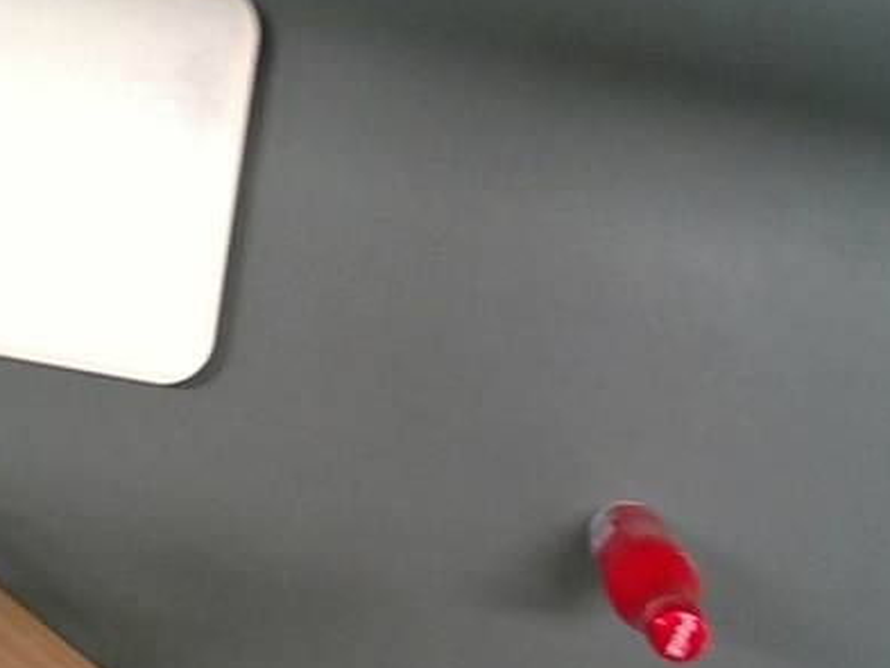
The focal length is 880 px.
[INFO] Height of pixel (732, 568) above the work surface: 0mm.
